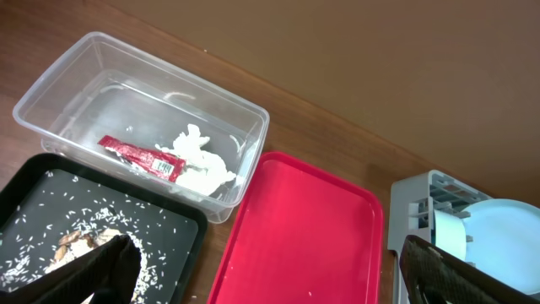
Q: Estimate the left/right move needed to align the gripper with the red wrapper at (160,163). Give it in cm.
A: left by 17.8
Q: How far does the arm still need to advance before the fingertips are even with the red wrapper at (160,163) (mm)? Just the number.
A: 319
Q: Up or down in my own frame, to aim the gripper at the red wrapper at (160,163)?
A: down
